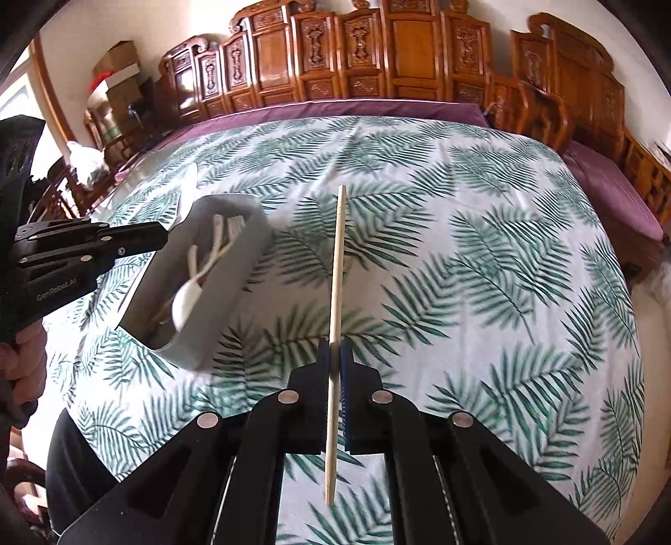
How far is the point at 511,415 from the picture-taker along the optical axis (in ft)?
0.520

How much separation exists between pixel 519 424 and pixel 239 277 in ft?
1.011

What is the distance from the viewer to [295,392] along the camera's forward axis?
8.2 centimetres

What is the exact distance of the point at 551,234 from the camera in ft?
0.841

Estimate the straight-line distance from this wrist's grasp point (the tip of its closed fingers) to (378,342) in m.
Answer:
0.099

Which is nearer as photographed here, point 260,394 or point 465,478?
point 465,478

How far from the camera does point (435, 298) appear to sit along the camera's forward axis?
235 mm

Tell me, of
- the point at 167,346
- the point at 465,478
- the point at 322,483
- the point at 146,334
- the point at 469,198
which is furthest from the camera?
the point at 469,198

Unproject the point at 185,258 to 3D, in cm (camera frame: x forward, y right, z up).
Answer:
(31.1, -20.2, 3.4)

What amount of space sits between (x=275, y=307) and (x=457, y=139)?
0.466 meters

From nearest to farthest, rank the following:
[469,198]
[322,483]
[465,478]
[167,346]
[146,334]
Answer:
[465,478] < [322,483] < [167,346] < [146,334] < [469,198]

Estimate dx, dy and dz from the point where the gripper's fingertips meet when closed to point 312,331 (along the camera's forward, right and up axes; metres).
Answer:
(0.106, -0.021, -0.008)

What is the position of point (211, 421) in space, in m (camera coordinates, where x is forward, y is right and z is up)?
(0.066, -0.038, -0.043)

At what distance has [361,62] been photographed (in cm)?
84.9

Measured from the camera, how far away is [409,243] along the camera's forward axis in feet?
0.913

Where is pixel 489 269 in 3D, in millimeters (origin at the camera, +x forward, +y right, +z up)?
(242, 167, 14)

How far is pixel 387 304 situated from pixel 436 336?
56 millimetres

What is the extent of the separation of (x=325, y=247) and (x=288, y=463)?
0.738 feet

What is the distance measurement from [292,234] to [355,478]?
0.890 feet

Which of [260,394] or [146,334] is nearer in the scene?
[260,394]

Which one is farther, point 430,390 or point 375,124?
point 375,124

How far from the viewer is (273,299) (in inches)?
10.29

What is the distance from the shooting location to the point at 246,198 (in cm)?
29.3

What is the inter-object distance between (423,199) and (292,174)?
0.216 m

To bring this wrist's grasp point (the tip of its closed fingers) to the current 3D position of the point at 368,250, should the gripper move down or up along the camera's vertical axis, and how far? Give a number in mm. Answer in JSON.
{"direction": "up", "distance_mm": 73}

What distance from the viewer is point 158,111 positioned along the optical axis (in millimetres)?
1246

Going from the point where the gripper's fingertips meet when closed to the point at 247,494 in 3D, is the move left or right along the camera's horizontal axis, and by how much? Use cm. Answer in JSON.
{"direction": "left", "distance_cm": 2.1}
